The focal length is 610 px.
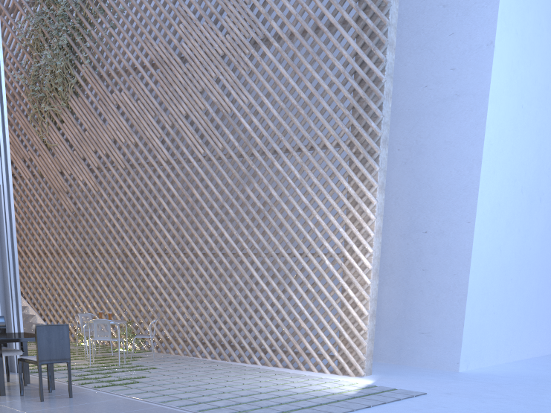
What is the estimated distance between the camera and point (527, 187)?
6085 mm

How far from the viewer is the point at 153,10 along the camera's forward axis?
20.1 feet

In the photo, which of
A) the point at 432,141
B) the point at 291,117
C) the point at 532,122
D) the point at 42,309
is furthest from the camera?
the point at 42,309

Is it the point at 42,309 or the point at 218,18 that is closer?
the point at 218,18

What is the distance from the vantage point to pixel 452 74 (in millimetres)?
5587

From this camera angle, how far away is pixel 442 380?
15.0 ft

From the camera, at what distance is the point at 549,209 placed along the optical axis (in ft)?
21.6

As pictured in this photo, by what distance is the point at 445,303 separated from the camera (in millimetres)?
5293

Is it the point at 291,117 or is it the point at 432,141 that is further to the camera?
the point at 432,141

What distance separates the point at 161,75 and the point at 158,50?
0.19 m

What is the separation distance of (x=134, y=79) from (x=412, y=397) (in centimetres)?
387

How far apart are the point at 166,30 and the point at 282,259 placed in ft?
7.10

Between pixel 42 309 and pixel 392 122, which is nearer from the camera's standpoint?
pixel 392 122

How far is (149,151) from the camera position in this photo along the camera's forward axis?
20.0 feet

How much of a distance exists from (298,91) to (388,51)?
2.26 ft

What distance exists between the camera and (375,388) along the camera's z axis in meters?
4.01

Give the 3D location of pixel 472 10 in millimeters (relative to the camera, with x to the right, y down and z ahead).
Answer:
(1505, -1380, 5559)

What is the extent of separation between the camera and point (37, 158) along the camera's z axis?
22.7 ft

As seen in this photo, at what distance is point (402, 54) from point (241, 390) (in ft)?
11.0

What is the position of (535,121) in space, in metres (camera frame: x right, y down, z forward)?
(2.33, -0.69, 6.14)

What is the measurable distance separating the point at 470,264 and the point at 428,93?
4.69ft

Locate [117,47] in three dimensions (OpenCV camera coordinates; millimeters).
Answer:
(-1404, -1295, 6412)

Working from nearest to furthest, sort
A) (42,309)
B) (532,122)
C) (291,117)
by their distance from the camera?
(291,117) < (532,122) < (42,309)
